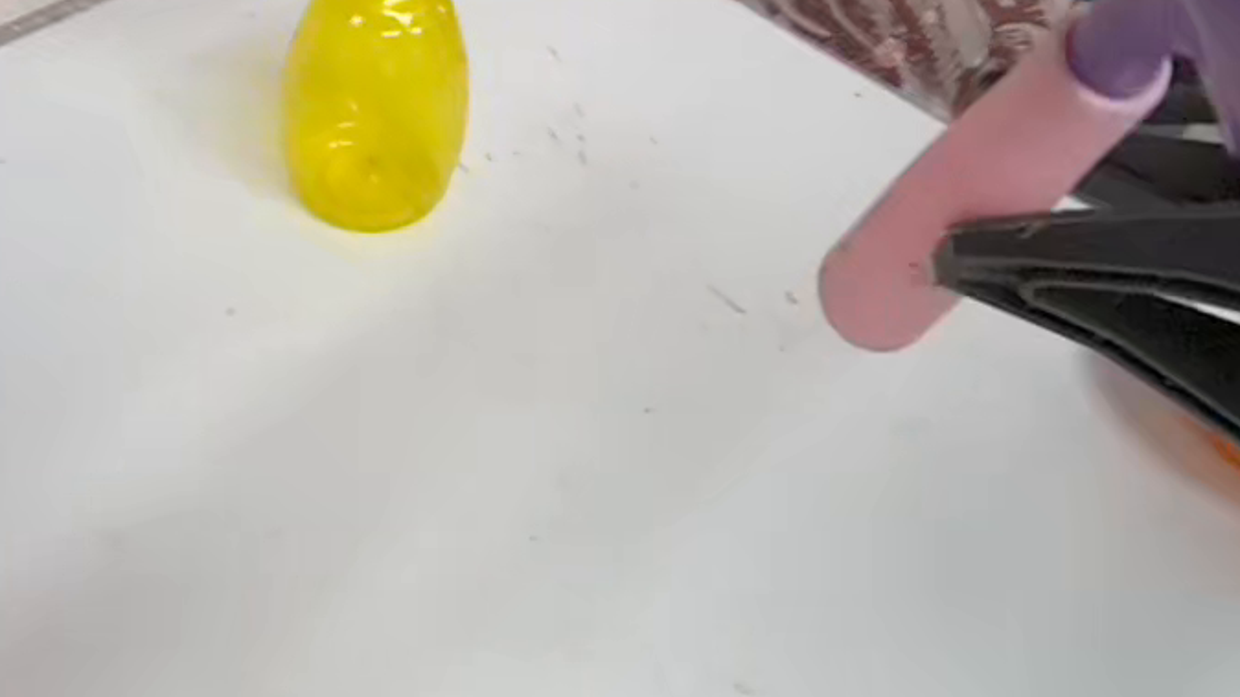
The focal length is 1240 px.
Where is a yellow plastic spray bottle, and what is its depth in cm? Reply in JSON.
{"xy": [367, 98], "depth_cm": 55.2}
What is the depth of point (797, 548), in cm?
50.8
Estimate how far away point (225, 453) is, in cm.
50.3
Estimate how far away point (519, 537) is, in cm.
49.4
